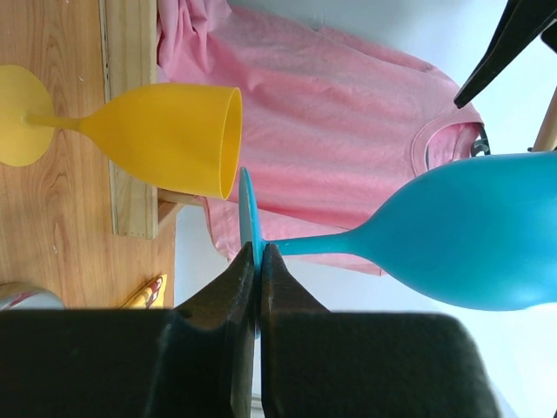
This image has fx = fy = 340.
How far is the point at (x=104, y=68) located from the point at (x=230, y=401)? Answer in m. 0.389 m
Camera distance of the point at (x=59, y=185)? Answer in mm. 314 mm
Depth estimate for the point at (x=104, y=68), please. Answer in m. 0.358 m
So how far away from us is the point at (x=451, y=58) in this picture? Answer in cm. 58.8 cm
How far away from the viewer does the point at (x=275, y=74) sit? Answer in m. 0.531 m
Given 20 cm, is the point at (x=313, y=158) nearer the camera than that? nope
